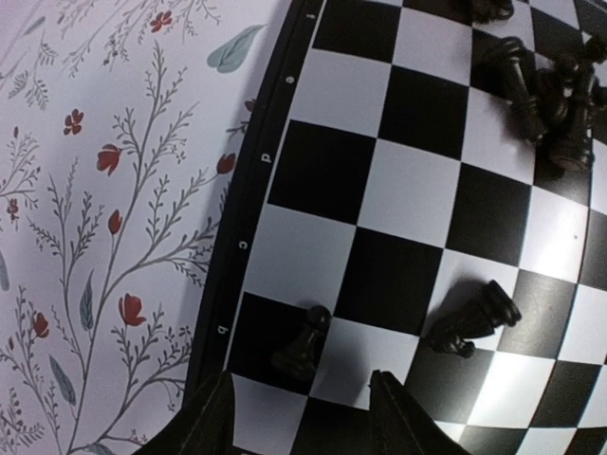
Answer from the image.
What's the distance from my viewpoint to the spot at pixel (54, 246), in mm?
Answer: The depth is 140 millimeters.
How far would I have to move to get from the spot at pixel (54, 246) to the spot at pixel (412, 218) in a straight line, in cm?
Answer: It's about 17.5 centimeters.
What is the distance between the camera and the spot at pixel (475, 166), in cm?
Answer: Maybe 10.4 centimeters.
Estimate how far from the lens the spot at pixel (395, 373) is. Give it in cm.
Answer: Roughly 10.2 centimeters.
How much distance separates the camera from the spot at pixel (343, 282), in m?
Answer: 0.106 meters.
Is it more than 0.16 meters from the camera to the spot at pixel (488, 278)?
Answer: No
